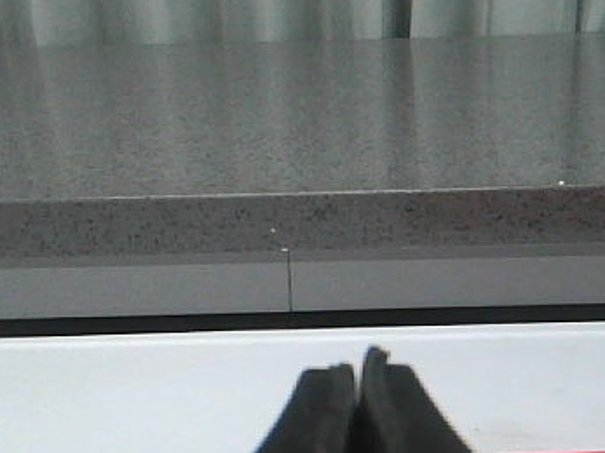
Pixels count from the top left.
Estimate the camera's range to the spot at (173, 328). ~59.8 centimeters
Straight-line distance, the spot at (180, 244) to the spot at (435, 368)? ~18.2 centimeters
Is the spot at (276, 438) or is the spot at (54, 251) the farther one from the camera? the spot at (54, 251)
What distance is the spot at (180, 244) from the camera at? ~56.2 centimeters
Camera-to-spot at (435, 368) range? ~52.4 centimeters
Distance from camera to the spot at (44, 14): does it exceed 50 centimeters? yes
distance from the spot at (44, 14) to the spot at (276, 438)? ~111.5 centimeters
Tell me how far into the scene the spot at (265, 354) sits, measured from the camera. ~55.2 centimeters
